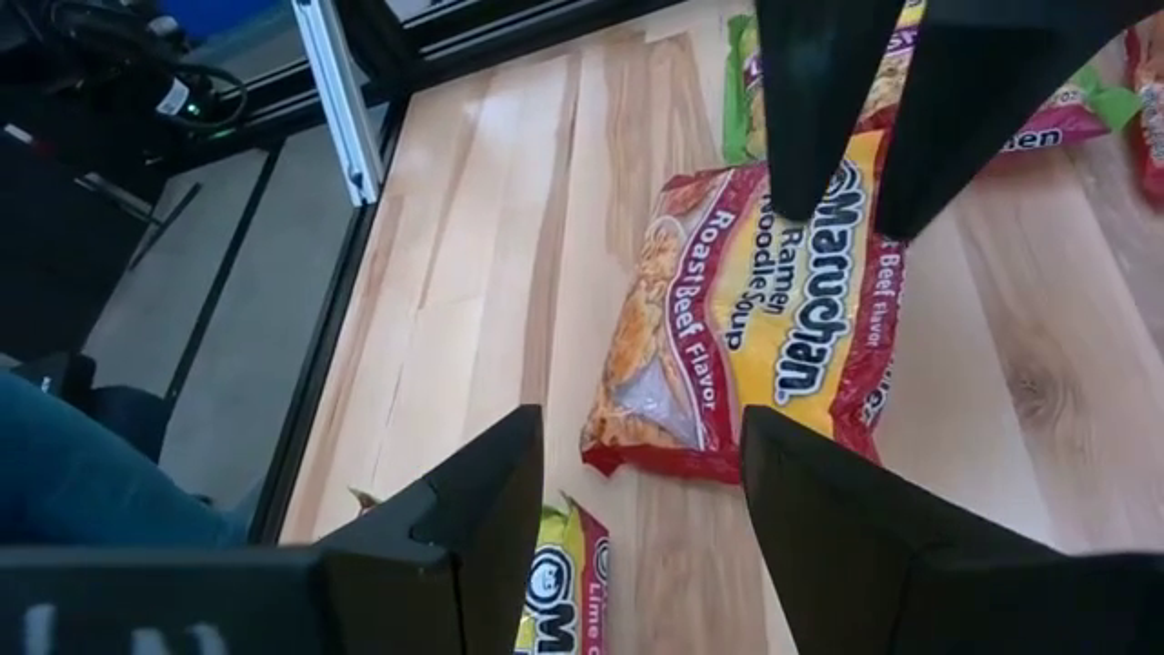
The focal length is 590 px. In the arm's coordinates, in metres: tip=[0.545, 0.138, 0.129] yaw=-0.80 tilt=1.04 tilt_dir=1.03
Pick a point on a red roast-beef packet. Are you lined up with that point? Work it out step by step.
Red roast-beef packet: at (746, 328)
Where the gripper would land if lowered vertically: (763, 577)
Gap right in the picture ≈ 0.015 m (measured in the arm's xy plane; from this camera angle, the point appears left of the landing spot)
Gap up in the picture ≈ 0.068 m
Picture right, in the arm's axes = (cos(yaw), sin(yaw)) = (cos(-0.80), sin(-0.80)) = (0.697, -0.717)
Picture up, in the arm's axes = (-sin(yaw), cos(yaw)) = (0.717, 0.697)
Move = gap right × picture right + gap up × picture up = 0.015 × (0.697, -0.717) + 0.068 × (0.717, 0.697) = (0.059, 0.037) m
Goal = tip + move = (0.545, 0.138) + (0.059, 0.037) = (0.604, 0.175) m
Length of the move = √(0.059² + 0.037²) = 0.070 m
Lined up (within 0.02 m)? 0.070 ≥ 0.02, so no
